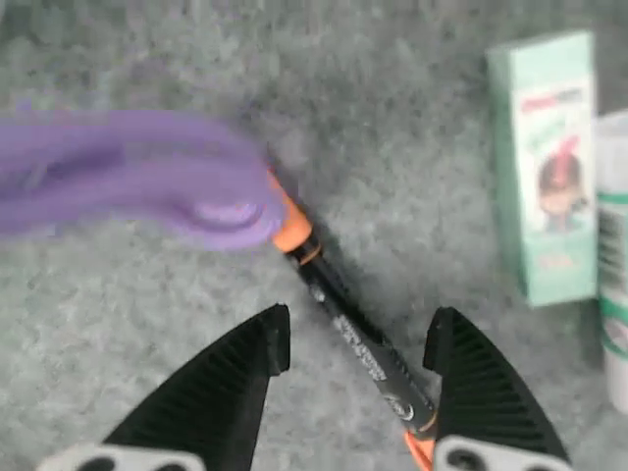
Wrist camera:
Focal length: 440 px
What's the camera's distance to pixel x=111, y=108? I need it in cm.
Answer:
From the viewpoint of this photo, pixel x=111, y=108 is 11.0 centimeters away.
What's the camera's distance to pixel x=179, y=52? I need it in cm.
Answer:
From the viewpoint of this photo, pixel x=179, y=52 is 10.5 centimeters away.
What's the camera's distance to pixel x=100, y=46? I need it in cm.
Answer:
From the viewpoint of this photo, pixel x=100, y=46 is 10.5 centimeters away.
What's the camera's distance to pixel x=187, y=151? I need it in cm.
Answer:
From the viewpoint of this photo, pixel x=187, y=151 is 11.1 centimeters away.
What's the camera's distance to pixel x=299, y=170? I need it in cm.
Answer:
From the viewpoint of this photo, pixel x=299, y=170 is 11.6 centimeters away.
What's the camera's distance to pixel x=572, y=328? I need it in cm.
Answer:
From the viewpoint of this photo, pixel x=572, y=328 is 13.7 centimeters away.
